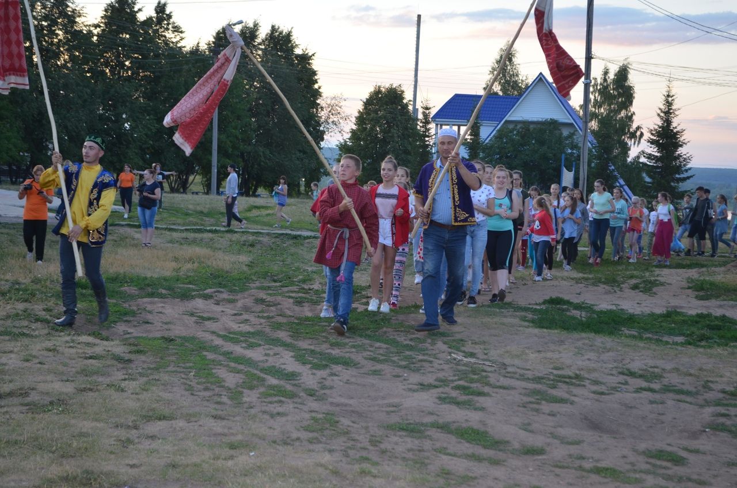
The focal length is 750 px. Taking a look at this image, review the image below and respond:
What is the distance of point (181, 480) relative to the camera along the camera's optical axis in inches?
155

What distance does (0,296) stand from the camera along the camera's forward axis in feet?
30.3

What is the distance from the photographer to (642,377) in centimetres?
687

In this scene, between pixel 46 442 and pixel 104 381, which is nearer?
pixel 46 442

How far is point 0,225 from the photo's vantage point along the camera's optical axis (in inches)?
707

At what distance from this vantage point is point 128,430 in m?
4.72

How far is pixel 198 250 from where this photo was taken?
16.0 metres

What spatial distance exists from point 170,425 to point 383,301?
17.9 ft

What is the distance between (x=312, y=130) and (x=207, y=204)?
40939 millimetres

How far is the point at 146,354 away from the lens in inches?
278

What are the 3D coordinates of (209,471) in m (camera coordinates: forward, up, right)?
(4.07, -1.23, -0.86)

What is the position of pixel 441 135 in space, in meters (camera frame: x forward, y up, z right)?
(8.55, 1.23, 0.83)

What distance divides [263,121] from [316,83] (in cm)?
902

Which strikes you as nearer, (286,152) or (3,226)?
(3,226)

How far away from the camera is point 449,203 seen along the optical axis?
28.1 ft

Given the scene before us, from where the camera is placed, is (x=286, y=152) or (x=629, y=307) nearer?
(x=629, y=307)

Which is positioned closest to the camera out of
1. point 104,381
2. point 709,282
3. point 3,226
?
point 104,381

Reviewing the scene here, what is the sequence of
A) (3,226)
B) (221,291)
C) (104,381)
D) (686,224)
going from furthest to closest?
(686,224) → (3,226) → (221,291) → (104,381)

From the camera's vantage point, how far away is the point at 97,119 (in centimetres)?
4903

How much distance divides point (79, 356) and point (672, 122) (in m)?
42.2

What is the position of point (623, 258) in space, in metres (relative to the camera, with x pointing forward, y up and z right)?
(20.17, -0.38, 6.84)

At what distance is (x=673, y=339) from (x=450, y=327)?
2.70 m

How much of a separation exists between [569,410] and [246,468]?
8.85 feet
